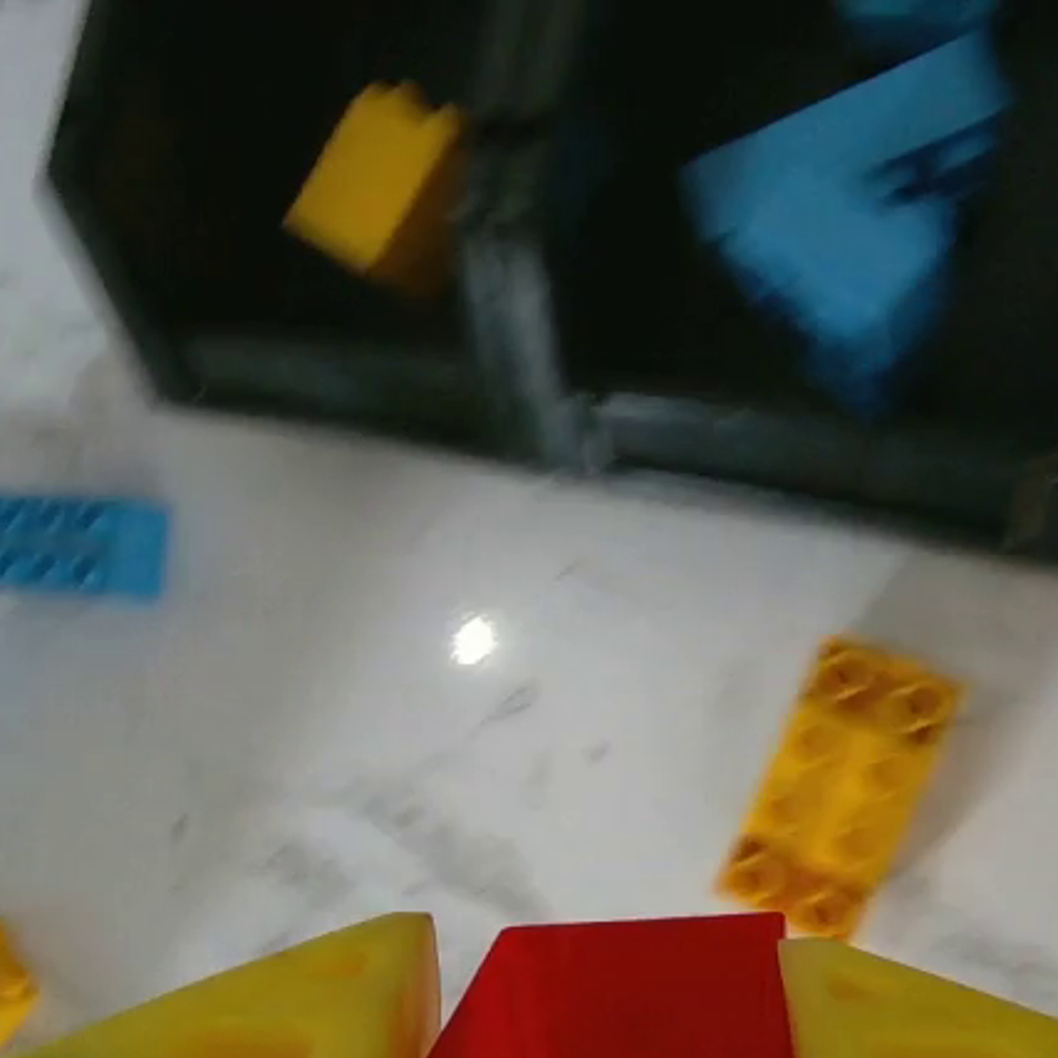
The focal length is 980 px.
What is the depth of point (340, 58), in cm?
28.7
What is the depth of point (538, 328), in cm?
19.7
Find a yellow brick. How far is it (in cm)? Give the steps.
Position in the image: (377, 199)
Edge pixels: (353, 269), (443, 106)
Size in the image = sqrt((443 - 353)^2 + (269 - 106)^2) = 186 px
True size ≈ 4.7 cm
Depth = focal length * true size / size in the image = 980 * 4.7 / 186 = 24.8 cm
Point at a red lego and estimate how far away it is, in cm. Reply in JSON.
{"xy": [618, 1051], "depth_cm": 8.2}
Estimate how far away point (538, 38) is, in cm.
18.3
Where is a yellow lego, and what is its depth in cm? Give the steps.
Position in the image: (861, 744)
Edge pixels: (775, 758), (910, 819)
Size in the image = sqrt((910 - 775)^2 + (819 - 758)^2) = 148 px
True size ≈ 3.1 cm
Depth = focal length * true size / size in the image = 980 * 3.1 / 148 = 20.5 cm
